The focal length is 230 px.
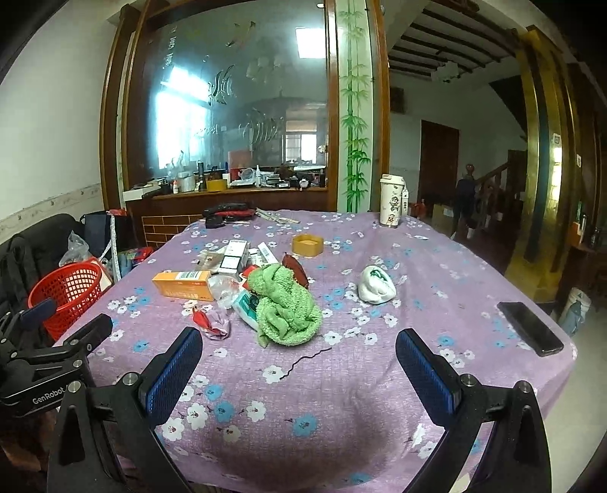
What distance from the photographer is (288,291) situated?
268 millimetres

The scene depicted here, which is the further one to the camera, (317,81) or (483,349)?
(317,81)

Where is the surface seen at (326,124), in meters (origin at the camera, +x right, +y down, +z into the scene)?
(0.146, -0.726, 1.075)

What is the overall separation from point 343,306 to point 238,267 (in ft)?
0.641

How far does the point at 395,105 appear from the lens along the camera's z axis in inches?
138.56

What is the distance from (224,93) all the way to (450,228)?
3.369 meters

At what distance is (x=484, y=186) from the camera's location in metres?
2.233

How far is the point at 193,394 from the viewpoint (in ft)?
0.630

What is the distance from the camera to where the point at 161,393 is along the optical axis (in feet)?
0.201

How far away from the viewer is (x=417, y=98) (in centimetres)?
337.0

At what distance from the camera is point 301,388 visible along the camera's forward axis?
0.213 meters

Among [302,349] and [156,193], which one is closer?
[302,349]

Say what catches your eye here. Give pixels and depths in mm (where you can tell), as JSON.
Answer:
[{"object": "green towel", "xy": [286, 303], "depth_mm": 262}, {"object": "black phone", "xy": [529, 328]}, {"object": "orange carton", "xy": [184, 284], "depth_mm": 341}, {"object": "white tumbler", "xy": [391, 200], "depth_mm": 746}, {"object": "yellow tape roll", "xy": [307, 244], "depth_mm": 530}]

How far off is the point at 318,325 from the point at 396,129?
4714mm

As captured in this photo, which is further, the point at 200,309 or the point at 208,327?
the point at 200,309

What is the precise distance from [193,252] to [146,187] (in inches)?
35.02

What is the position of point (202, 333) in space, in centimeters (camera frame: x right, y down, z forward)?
(-13.3, 9.8, 28.9)

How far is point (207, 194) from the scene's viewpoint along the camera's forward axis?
104.5 cm
